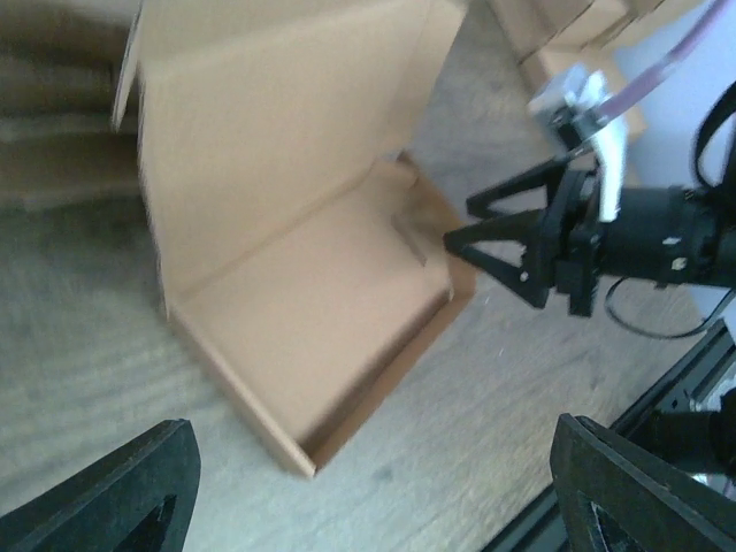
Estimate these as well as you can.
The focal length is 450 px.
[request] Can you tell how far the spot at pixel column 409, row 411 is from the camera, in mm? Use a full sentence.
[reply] The distance between the lens and the spot at pixel column 409, row 411 is 344 millimeters.
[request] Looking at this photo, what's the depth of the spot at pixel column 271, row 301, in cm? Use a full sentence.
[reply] In camera coordinates, the spot at pixel column 271, row 301 has a depth of 31.1 centimeters.
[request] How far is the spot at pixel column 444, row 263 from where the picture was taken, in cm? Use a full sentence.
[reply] The distance from the camera to the spot at pixel column 444, row 263 is 40.8 centimeters.
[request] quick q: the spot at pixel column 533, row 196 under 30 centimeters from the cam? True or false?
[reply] false
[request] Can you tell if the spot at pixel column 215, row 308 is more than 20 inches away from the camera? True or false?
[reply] false
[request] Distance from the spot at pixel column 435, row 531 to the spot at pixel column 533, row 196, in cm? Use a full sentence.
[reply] The straight-line distance between the spot at pixel column 533, row 196 and the spot at pixel column 435, row 531 is 36.2 centimeters.
